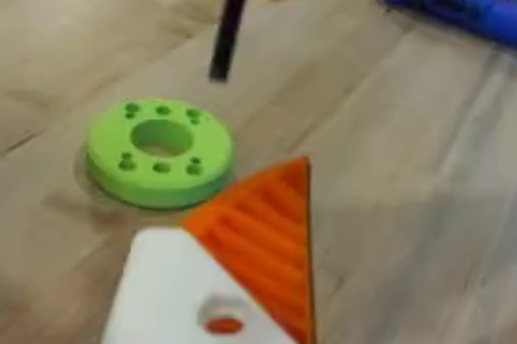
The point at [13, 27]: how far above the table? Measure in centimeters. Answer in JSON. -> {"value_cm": 0.0}
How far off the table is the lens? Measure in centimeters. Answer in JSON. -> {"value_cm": 27.3}
